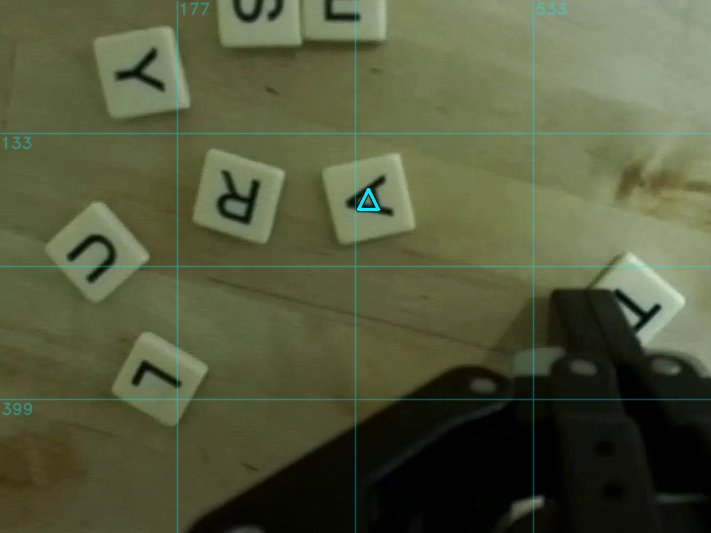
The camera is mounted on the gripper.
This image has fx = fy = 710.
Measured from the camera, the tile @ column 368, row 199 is 6.6 in away.
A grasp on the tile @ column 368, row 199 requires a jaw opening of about 0.8 in.
